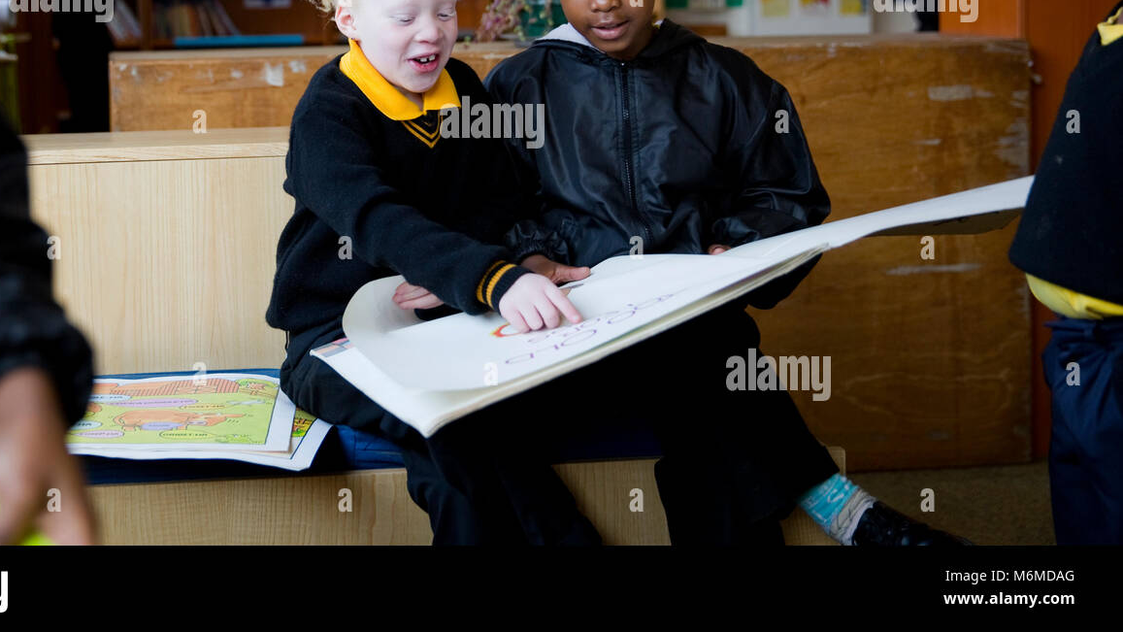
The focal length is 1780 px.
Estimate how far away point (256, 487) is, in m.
2.04
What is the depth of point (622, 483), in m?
2.06
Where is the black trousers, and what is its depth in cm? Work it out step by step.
Position in the image: (455, 467)
Edge pixels: (281, 368), (600, 543)
Size in the image = sqrt((600 - 281)**2 + (543 - 368)**2) = 364 px
True size ~ 39.6 cm
Distance from the camera = focal length * true size / size in the image = 1780 * 39.6 / 364 = 193.6 cm
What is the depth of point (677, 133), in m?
2.28
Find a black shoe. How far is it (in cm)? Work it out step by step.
Position in the image: (897, 530)
Edge pixels: (859, 523), (972, 543)
Size in the image = sqrt((972 - 859)**2 + (543 - 523)**2) = 115 px
True size ~ 12.7 cm
Distance from the camera = focal length * true size / size in the image = 1780 * 12.7 / 115 = 196.6 cm
